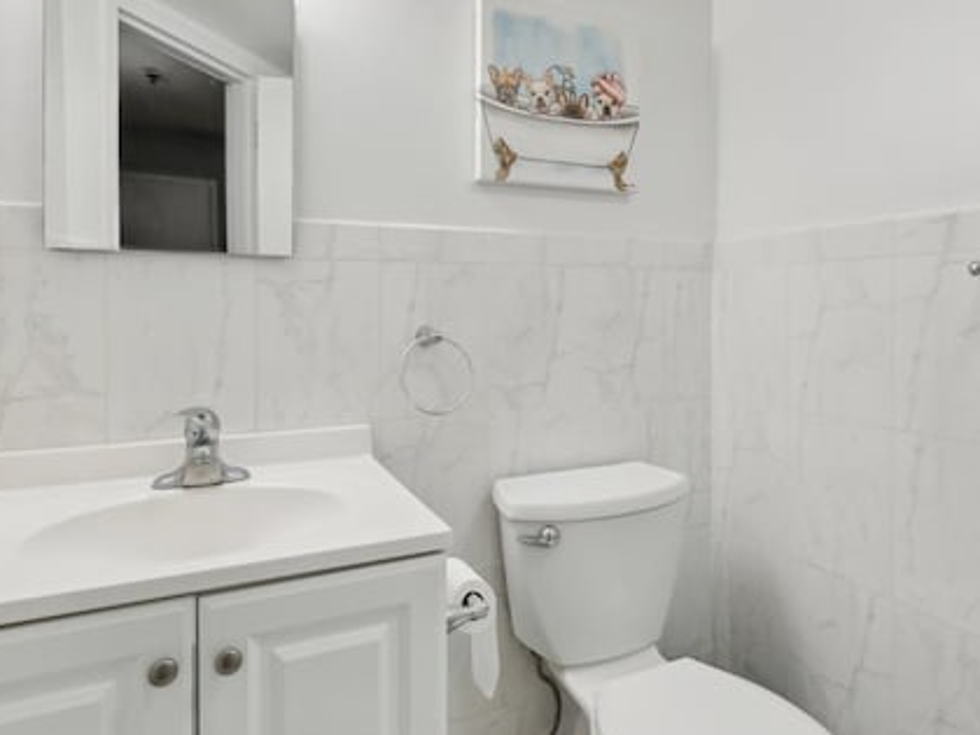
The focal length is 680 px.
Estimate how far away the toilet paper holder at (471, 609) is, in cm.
104.2
